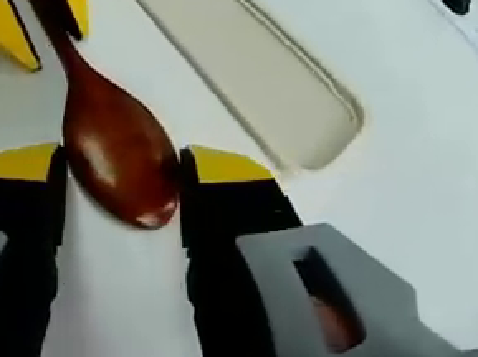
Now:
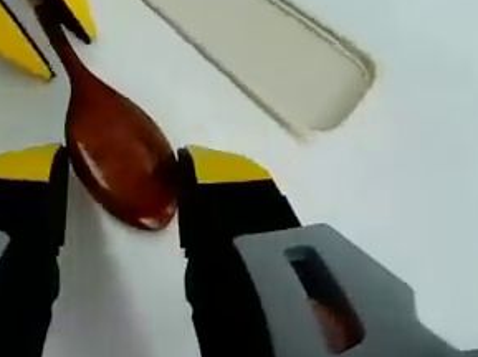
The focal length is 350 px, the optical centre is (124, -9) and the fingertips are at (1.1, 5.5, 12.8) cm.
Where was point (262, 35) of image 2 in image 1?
[256, 61]
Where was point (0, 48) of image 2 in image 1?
out of view
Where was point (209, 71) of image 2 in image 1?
[200, 87]
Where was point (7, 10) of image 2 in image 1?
out of view
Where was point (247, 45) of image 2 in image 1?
[240, 68]
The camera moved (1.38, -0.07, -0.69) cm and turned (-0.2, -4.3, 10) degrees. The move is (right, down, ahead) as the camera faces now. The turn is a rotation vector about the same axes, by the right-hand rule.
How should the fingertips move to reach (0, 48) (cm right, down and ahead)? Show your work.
In image 1: out of view, so can't triangulate
Estimated depth ~ 14.8 cm
Right of the camera ~ -5.5 cm
Down from the camera ~ 2.6 cm
From the fingertips = (right, down, depth) - fingertips = (-5.5, 2.6, 14.8) - (1.1, 5.5, 12.8) = (-6.6, -2.9, 2.0) cm
Would closing now pinch that exact spot? no
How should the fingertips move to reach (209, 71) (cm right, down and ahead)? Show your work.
In image 1: (200, 87)
Lens distortion: small
Without the rotation = (200, 87) rotated by (0.2, 4.3, -10) degrees = (244, 70)
Shift in x = 244 - 209 = 35 px
Pixels from centre = 244 - 124 = 120 px
Depth = (focal length * move right - pixels from centre * move ahead) / shift = (350 * 1.38 - 120 * (-0.69)) / 35 = (483 - (-82.8)) / 35 = 565.8 / 35 = 16.2 cm
Right of the camera ~ 4.1 cm
Down from the camera ~ 3.9 cm
From the fingertips = (right, down, depth) - fingertips = (4.1, 3.9, 16.2) - (1.1, 5.5, 12.8) = (3.0, -1.6, 3.4) cm
Would closing now pinch that exact spot? no
